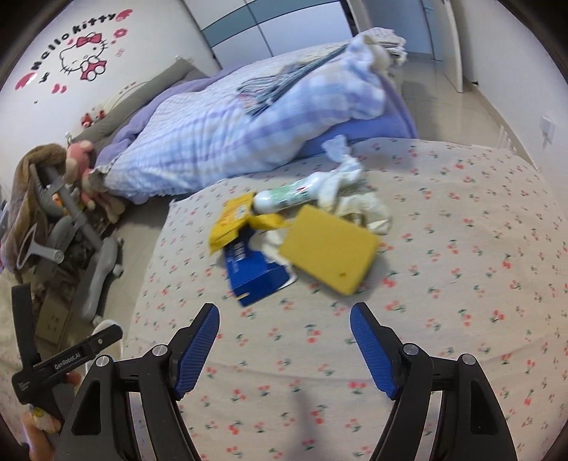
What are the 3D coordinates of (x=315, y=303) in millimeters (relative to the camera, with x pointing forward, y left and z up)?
(211, -29, -54)

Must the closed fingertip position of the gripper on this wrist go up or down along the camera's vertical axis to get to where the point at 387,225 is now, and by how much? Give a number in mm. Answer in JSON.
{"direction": "up", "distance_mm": 64}

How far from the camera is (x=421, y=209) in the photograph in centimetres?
22.4

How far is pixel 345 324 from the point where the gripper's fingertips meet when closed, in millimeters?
87

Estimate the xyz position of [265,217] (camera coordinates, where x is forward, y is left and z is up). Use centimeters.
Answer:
(24.1, 2.3, 3.6)

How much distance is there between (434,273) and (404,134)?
22.5 cm

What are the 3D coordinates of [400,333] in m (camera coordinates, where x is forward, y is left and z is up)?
(0.165, -0.101, -0.074)

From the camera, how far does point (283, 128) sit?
27.3 centimetres

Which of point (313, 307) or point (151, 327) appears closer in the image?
point (313, 307)

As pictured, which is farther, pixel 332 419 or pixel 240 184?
pixel 240 184

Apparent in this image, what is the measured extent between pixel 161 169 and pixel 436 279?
2.412 feet

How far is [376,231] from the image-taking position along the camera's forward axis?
0.226 m

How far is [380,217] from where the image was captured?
22.4cm

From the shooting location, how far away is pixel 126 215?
1.391m

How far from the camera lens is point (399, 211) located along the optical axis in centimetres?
23.4

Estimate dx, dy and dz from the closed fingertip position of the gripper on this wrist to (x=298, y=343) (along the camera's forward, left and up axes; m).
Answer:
(0.065, -0.011, -0.052)

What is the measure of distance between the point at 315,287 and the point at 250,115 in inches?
11.82

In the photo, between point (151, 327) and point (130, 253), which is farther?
point (130, 253)

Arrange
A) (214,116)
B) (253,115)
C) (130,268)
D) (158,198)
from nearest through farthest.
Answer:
1. (253,115)
2. (214,116)
3. (130,268)
4. (158,198)

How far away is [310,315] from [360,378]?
3.07 inches

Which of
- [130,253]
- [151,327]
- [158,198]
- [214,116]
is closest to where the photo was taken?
[151,327]

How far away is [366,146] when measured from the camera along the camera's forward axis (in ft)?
0.944

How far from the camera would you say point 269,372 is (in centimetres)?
18.6

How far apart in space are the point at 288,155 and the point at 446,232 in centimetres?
25.4

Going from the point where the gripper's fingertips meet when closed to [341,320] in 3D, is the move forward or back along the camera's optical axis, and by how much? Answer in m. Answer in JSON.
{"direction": "forward", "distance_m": 0.063}

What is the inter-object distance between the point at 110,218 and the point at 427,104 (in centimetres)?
237.6

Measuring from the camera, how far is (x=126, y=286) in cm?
89.2
